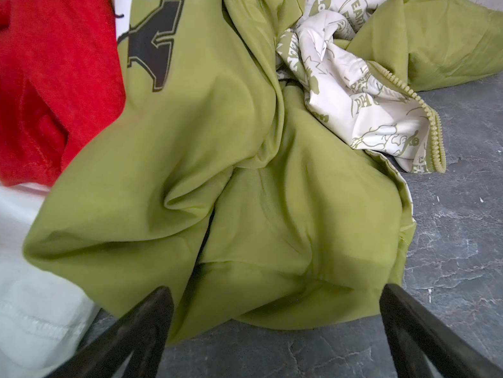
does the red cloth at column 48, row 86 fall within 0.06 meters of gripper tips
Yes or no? no
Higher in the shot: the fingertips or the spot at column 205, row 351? the fingertips
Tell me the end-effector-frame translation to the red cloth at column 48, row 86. left: 0.121 meters, up: 0.078 meters, forward: 0.063 meters
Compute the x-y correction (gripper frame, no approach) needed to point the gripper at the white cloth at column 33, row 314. left: 0.126 meters, down: 0.021 meters
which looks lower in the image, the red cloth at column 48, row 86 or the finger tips the finger tips
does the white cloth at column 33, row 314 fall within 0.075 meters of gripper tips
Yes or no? no
